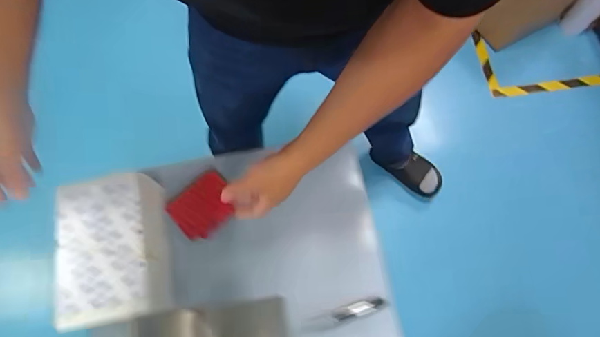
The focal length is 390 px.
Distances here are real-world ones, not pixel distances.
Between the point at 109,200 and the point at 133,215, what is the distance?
1.79 inches

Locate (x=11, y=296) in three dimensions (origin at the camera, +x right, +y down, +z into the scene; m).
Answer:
(-1.406, 0.625, 1.919)

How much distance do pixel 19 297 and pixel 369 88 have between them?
223.8cm

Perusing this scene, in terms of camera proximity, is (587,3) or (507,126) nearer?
(587,3)

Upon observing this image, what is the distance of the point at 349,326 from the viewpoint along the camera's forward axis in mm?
640

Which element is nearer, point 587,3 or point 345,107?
point 345,107

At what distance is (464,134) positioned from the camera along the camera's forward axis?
1.780 m

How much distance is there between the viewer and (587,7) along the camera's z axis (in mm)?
1386

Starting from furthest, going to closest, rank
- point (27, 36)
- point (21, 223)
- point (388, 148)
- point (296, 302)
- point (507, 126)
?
point (21, 223) > point (507, 126) > point (388, 148) > point (296, 302) > point (27, 36)

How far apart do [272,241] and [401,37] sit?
42.6cm

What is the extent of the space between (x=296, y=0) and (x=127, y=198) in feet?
1.292

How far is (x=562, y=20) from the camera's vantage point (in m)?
1.508

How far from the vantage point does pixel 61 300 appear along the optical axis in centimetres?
55.8

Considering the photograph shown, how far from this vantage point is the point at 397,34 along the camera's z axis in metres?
0.358

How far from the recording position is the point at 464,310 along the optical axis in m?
1.504

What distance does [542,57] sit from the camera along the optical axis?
155.5cm

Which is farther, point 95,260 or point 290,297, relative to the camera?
point 290,297

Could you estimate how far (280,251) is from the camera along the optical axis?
670 millimetres

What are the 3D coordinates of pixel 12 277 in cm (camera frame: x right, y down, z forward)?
(-144.3, 54.9, 197.4)

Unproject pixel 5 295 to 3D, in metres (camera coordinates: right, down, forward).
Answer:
(-1.430, 0.617, 1.916)

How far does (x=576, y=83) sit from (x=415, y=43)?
1416mm

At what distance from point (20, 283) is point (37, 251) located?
0.659 feet

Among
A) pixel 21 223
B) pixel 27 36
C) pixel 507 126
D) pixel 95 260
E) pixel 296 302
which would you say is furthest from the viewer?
pixel 21 223
